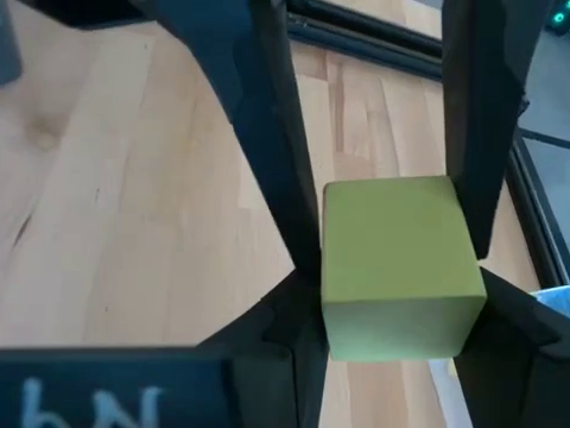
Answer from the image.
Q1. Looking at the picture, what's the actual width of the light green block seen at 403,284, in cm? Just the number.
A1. 3

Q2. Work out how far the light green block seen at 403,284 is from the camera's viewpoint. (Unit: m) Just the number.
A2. 0.07

